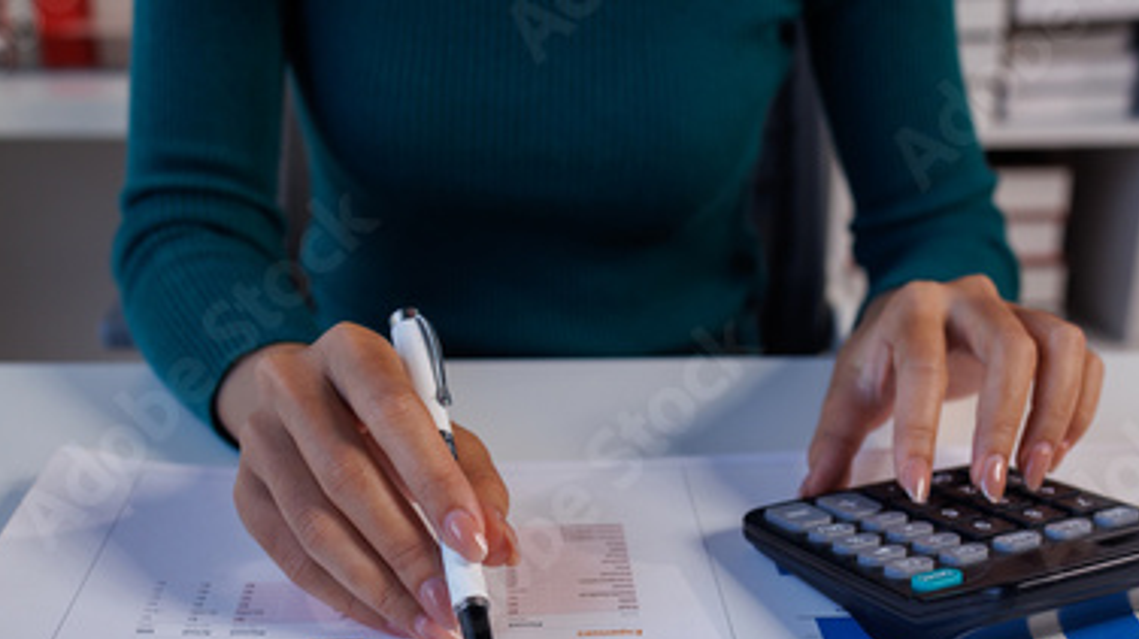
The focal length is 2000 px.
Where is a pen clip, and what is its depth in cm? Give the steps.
Pixel: (431, 352)
Endpoints: (410, 307), (449, 404)
Size in pixels = √((449 − 410)² + (404 − 307)²) = 105 px
Physical size ≈ 3.3 cm
Depth = focal length × physical size ÷ size in pixels = 2000 × 3.3 ÷ 105 = 62.9 cm
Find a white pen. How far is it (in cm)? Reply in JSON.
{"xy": [455, 564], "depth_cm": 57.9}
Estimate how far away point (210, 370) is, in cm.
73.3
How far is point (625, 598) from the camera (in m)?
0.617
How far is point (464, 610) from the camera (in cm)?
57.1
